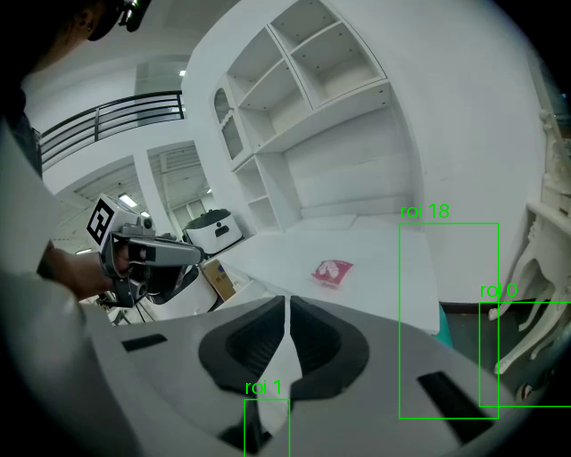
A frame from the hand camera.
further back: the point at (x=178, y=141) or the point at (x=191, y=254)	the point at (x=178, y=141)
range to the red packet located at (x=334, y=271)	0.325 m
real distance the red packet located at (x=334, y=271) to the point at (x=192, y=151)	3.262 m
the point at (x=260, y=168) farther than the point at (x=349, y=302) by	0.470 m
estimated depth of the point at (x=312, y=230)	0.713 m
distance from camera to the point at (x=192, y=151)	2.191 m
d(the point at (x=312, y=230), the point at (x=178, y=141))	2.467 m
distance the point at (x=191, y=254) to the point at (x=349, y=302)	0.311 m
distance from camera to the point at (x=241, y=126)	0.647 m
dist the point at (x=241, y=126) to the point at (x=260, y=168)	0.283 m
